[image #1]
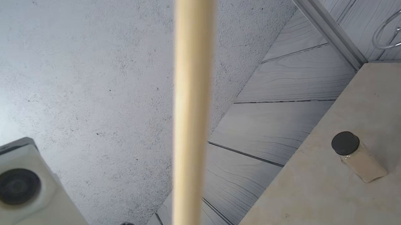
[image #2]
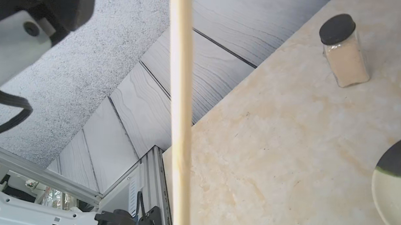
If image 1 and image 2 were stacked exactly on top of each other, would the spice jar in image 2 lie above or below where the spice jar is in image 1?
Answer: Above
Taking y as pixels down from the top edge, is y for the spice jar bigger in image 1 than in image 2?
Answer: Yes
